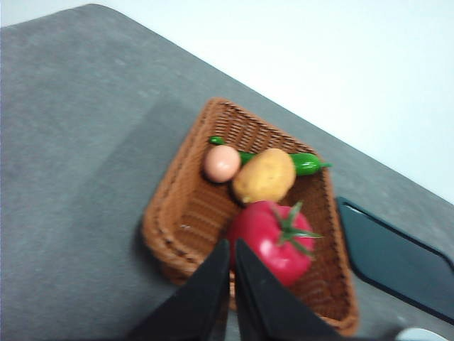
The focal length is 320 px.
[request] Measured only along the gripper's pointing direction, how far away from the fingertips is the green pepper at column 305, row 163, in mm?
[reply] around 307 millimetres
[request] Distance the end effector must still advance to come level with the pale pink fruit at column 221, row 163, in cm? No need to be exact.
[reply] around 24 centimetres
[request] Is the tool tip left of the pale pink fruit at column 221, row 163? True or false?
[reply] false
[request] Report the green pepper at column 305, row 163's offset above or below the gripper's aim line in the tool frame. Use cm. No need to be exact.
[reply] 7 centimetres down
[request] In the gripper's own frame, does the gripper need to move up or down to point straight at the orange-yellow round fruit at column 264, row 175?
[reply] down
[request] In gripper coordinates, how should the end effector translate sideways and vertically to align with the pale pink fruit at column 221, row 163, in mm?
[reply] 13 millimetres to the left and 49 millimetres down
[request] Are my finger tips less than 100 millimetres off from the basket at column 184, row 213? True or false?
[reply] false
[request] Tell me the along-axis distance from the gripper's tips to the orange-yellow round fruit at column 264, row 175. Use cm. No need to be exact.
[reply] around 22 centimetres
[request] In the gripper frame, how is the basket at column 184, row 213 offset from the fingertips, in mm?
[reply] 49 millimetres to the left, 84 millimetres down and 187 millimetres forward
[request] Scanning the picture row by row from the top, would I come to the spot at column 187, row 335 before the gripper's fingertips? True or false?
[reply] false
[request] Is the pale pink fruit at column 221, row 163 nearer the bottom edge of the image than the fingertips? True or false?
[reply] false
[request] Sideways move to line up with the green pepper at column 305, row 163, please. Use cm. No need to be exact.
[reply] 10 centimetres to the right
